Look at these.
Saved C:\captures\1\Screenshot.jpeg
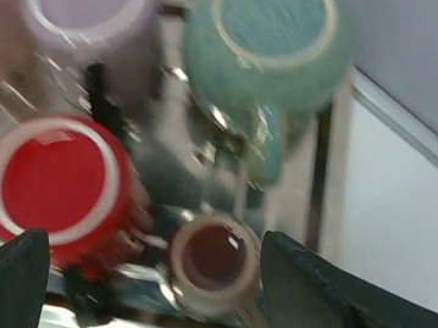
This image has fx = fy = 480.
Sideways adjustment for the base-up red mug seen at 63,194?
5.0 centimetres to the left

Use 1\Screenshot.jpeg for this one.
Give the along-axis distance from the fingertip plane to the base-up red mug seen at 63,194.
7.6 centimetres

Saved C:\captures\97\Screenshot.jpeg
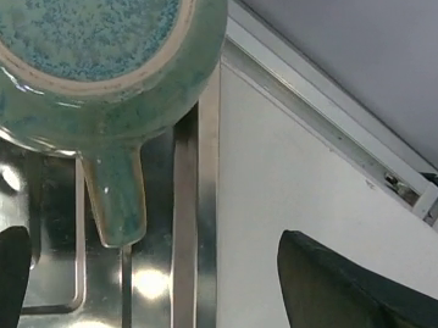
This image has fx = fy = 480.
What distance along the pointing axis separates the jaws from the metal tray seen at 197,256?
4.6 centimetres

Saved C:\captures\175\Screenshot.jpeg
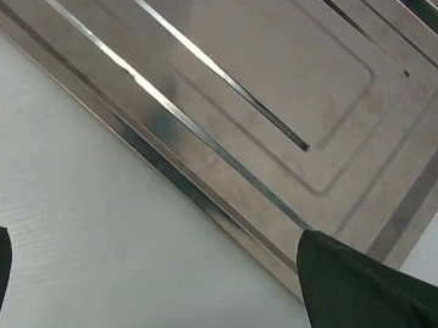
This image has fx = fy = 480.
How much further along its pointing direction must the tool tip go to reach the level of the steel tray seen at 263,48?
21.3 centimetres

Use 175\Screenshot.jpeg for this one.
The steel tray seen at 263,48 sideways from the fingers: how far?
7.5 centimetres to the right

